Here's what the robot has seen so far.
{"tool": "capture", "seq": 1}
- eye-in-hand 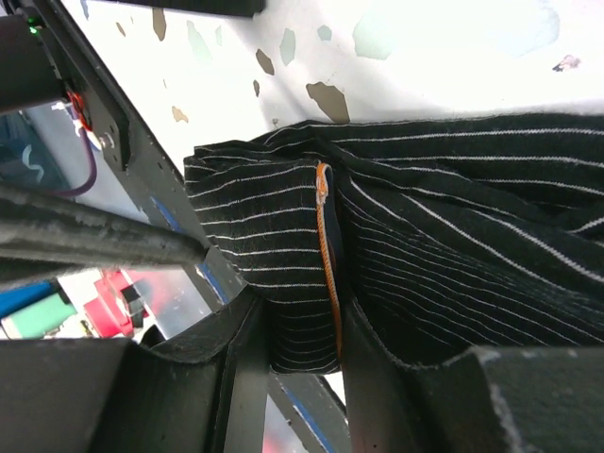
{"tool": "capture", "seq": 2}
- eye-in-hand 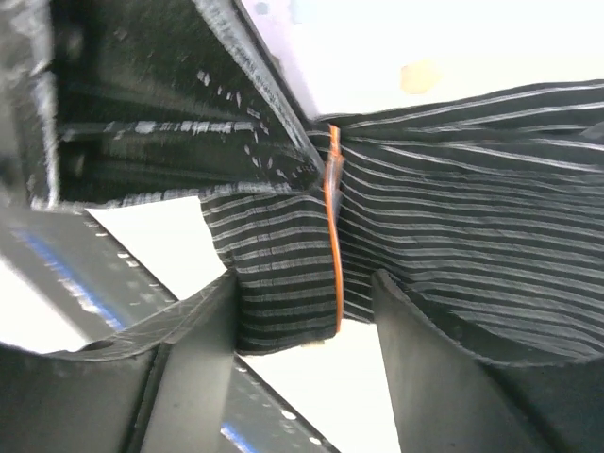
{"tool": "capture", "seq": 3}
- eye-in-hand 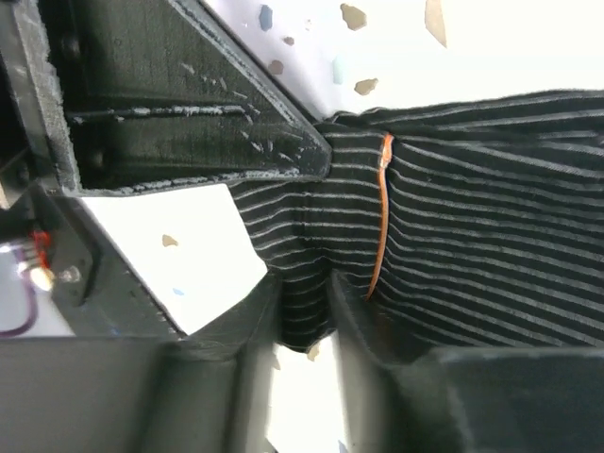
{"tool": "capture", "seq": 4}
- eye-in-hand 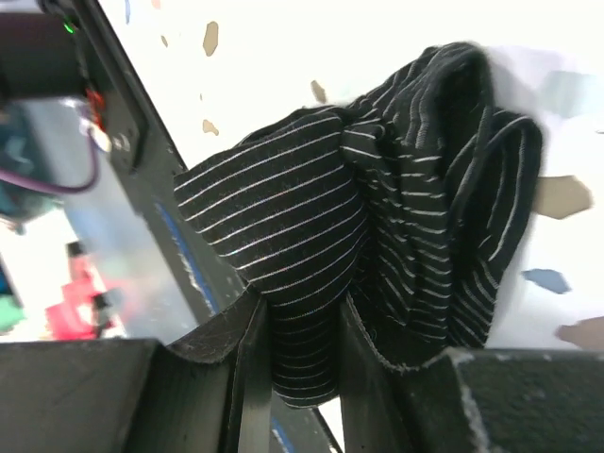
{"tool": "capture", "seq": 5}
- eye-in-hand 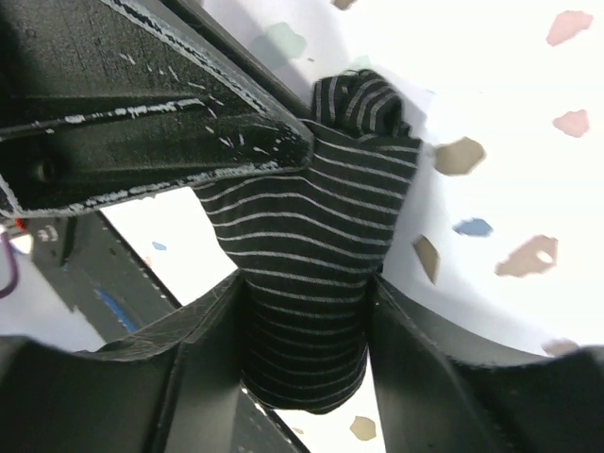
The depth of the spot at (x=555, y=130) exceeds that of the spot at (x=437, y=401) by 3.8 cm.
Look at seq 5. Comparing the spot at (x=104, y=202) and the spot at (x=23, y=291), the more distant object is the spot at (x=23, y=291).
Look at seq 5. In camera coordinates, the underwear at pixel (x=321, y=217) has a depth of 11.3 cm.
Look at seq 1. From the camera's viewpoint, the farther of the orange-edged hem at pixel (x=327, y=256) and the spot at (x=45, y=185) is the spot at (x=45, y=185).
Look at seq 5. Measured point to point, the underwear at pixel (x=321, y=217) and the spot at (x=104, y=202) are 6.0 cm apart.
